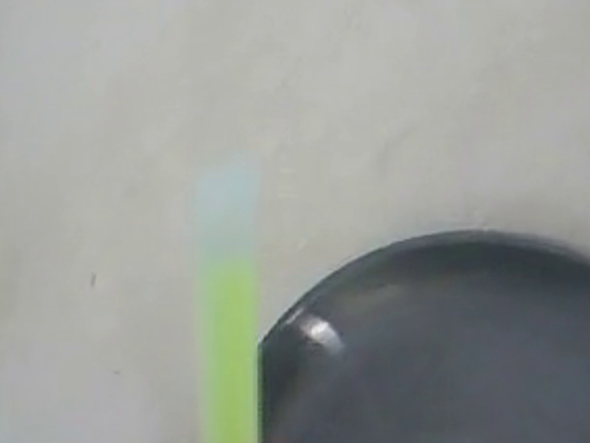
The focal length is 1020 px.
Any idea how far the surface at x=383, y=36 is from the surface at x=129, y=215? 170 mm
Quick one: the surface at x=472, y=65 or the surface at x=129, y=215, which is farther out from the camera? The surface at x=129, y=215
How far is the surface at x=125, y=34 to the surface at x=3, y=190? 146 mm
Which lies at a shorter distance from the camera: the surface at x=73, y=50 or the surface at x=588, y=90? The surface at x=588, y=90
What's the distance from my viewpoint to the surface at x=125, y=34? 486 mm
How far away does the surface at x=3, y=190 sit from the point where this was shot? 579 mm
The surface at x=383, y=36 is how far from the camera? 350 mm
